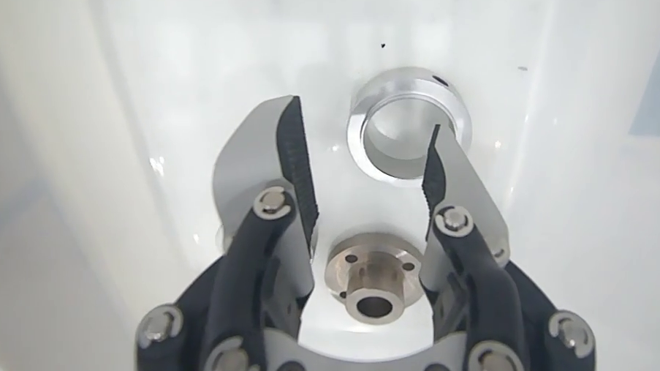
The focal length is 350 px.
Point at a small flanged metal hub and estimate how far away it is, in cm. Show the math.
Position in the image: (373, 280)
Edge pixels: (369, 232), (377, 325)
Apparent size = sqrt((377 - 369)^2 + (325 - 232)^2) = 93 px
Actual size ≈ 4.8 cm
Depth = focal length * actual size / apparent size = 350 * 4.8 / 93 = 18.1 cm
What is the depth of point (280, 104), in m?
0.12
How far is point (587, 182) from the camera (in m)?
0.16
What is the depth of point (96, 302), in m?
0.21
